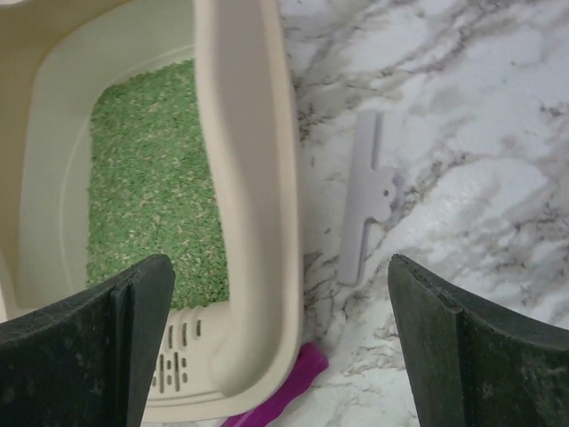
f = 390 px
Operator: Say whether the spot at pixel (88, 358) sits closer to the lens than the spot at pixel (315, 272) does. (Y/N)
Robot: Y
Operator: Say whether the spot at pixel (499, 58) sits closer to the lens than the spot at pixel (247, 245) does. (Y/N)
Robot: N
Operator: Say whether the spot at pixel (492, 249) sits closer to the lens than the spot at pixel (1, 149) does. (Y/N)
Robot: Y
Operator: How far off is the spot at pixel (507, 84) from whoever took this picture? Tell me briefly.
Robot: Roughly 30.0 cm from the viewpoint.
